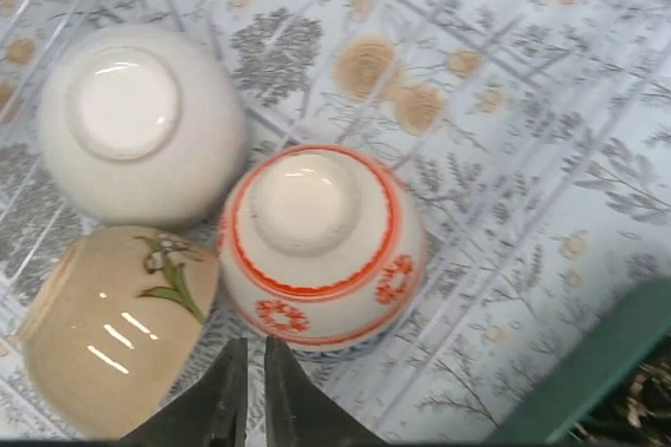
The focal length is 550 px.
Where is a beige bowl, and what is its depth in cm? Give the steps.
Position in the image: (111, 330)
Opposite edges: (63, 415), (163, 233)
Span in the image = sqrt((163 - 63)^2 + (415 - 233)^2) = 208 px
Real span ≈ 9.7 cm
Depth = focal length * real span / span in the image = 550 * 9.7 / 208 = 25.6 cm
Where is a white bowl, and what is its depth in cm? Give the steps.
Position in the image: (141, 115)
Opposite edges: (39, 116), (246, 135)
Span in the image = sqrt((246 - 39)^2 + (135 - 116)^2) = 208 px
Real span ≈ 10.7 cm
Depth = focal length * real span / span in the image = 550 * 10.7 / 208 = 28.3 cm
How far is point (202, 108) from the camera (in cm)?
26.7
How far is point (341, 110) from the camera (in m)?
0.339
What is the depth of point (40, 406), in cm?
36.7
